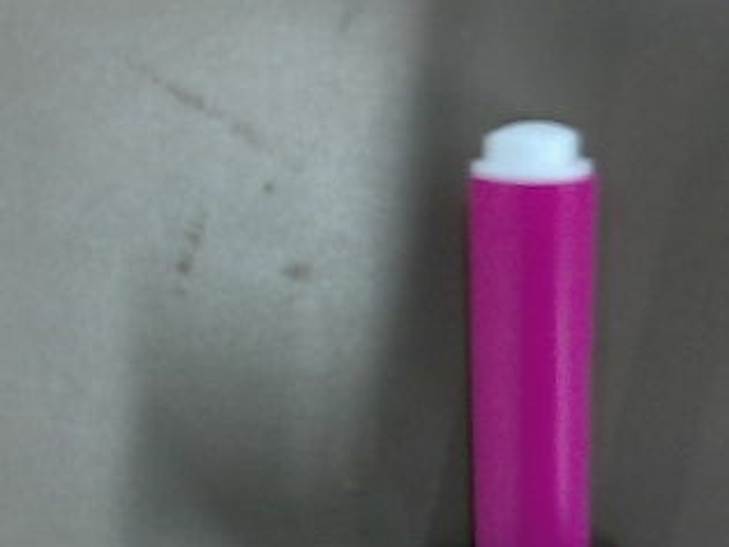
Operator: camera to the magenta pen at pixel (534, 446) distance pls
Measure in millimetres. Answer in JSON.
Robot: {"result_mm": 138}
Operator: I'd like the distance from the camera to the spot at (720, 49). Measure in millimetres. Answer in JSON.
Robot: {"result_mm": 136}
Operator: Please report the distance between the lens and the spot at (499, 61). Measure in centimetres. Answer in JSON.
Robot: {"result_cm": 13.8}
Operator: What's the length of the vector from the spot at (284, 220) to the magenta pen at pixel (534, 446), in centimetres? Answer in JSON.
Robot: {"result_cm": 4.4}
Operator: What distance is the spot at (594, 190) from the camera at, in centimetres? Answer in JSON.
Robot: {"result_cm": 13.6}
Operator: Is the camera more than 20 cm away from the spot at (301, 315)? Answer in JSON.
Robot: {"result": false}
